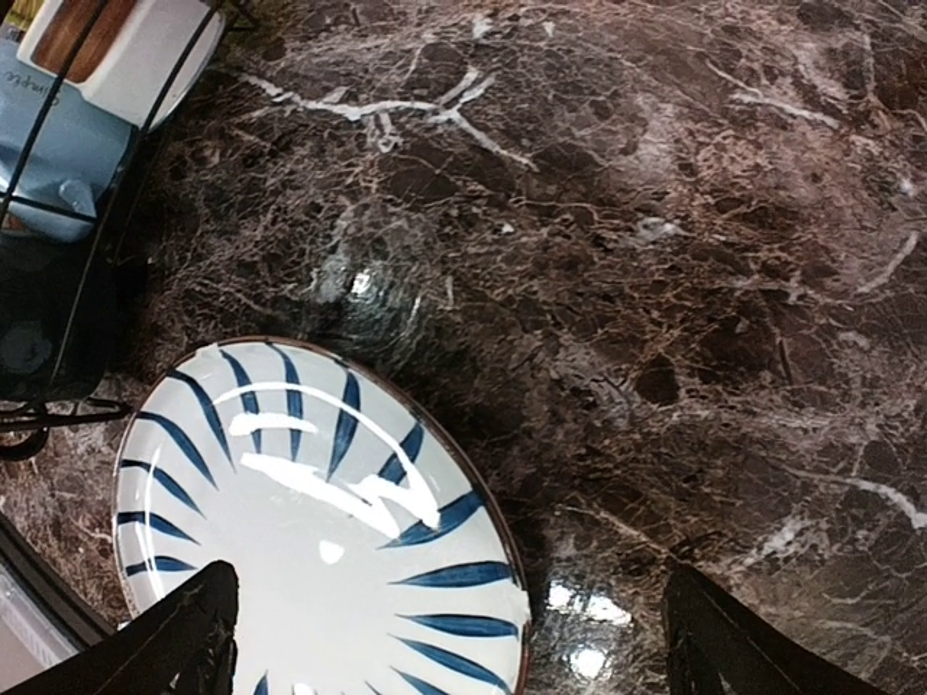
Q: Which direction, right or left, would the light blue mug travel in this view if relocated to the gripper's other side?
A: right
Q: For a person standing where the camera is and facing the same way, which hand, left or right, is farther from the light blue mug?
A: right
